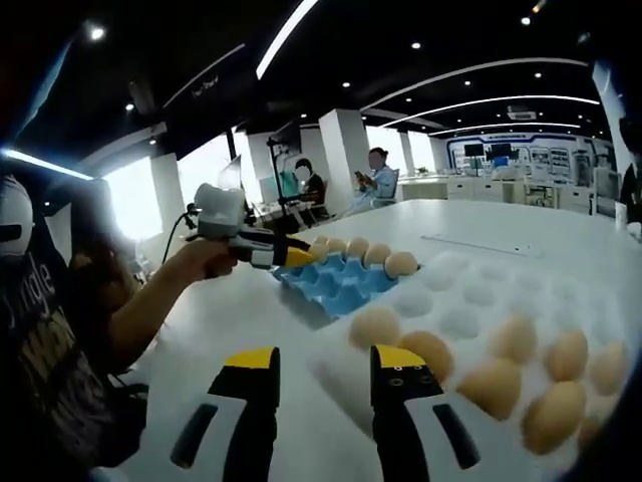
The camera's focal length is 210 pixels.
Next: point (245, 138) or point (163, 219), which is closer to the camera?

point (163, 219)

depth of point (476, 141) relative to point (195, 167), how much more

roughly 2.5 feet

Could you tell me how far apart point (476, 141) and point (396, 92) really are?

roughly 10.6 feet

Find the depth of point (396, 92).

roughly 11.0 feet

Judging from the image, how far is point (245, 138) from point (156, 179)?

roughly 7.3 feet

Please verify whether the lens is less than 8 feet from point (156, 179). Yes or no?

no

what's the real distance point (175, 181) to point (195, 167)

roughly 1.8 feet

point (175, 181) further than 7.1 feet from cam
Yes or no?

yes

